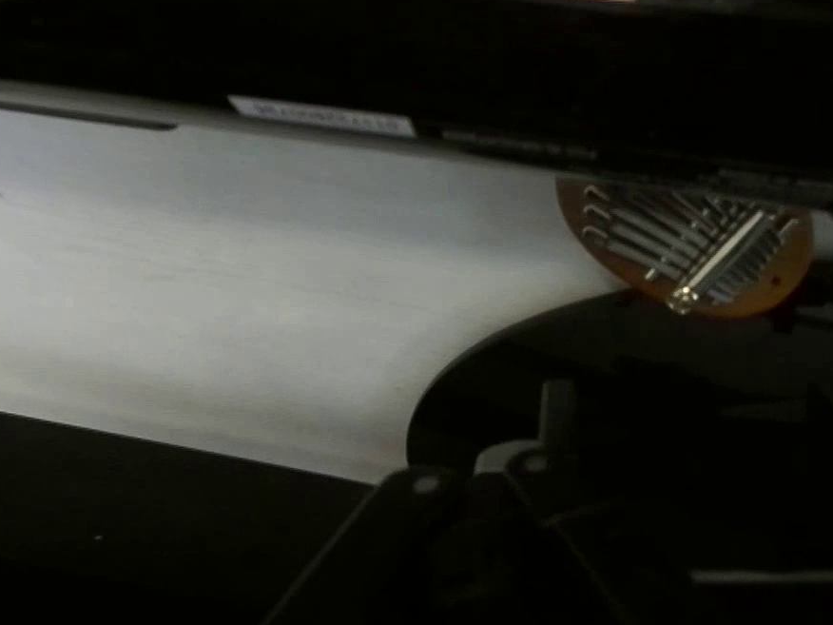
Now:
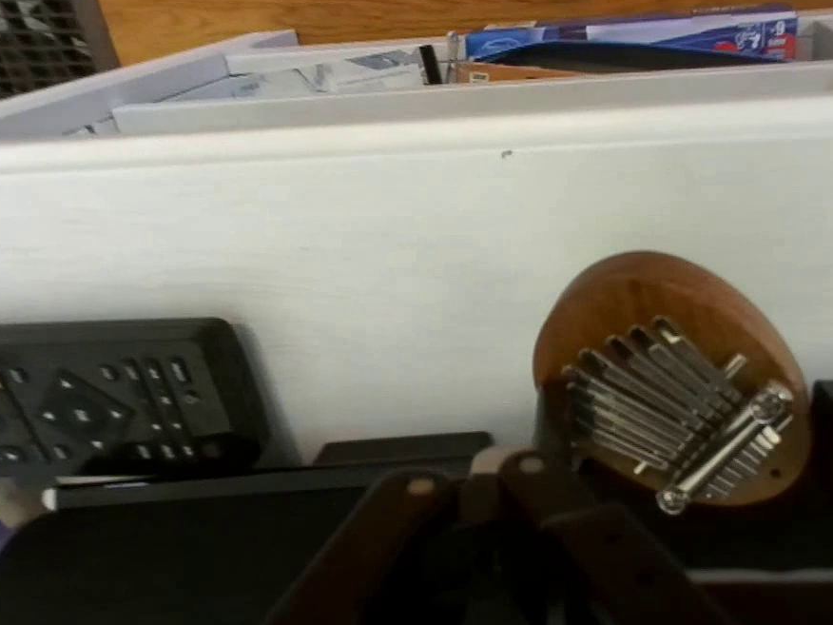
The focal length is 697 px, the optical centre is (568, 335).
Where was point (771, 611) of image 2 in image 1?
on the gripper
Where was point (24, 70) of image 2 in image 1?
out of view
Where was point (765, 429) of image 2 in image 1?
moved
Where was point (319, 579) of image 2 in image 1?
on the gripper
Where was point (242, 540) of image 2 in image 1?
out of view
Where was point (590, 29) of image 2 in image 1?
out of view
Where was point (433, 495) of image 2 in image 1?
on the gripper
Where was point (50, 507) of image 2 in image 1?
out of view
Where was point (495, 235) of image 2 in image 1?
out of view
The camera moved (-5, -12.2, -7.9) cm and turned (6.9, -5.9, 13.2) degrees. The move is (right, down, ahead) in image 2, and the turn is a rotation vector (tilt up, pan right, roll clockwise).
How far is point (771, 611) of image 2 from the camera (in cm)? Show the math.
Match in image 1: it moves with the camera, so can't triangulate
Depth ≈ 8.9 cm
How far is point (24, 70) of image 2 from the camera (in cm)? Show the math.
Match in image 1: out of view, so can't triangulate
Depth ≈ 86.6 cm
